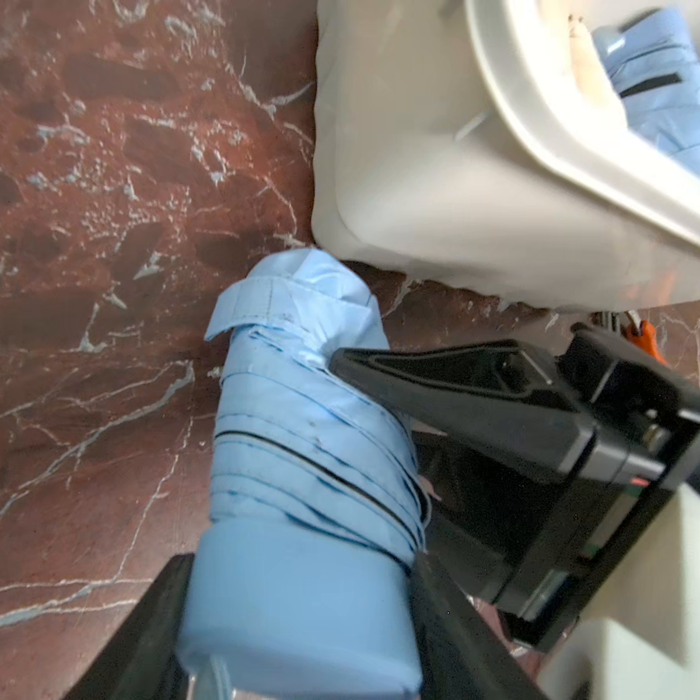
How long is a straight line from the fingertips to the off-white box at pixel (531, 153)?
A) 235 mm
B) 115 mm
B
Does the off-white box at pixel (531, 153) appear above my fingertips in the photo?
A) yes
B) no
A
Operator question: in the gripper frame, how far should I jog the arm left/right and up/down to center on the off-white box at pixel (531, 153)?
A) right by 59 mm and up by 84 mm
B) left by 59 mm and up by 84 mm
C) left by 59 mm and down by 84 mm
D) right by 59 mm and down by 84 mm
A
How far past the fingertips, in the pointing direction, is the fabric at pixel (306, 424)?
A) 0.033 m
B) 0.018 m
A
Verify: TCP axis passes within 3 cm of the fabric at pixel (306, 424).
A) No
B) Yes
B
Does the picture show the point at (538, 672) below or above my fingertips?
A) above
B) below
B
